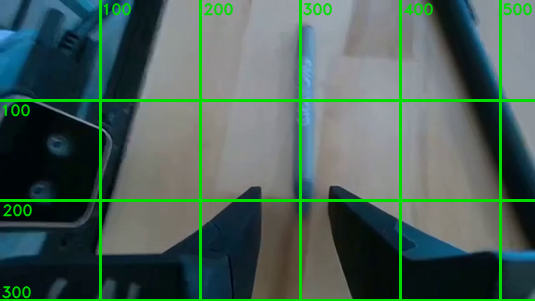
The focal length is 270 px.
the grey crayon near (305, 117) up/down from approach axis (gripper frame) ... Up 2.9 centimeters.
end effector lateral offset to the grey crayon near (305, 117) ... Right 0.3 centimeters.
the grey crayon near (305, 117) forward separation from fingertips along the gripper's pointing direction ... 1.7 centimeters.
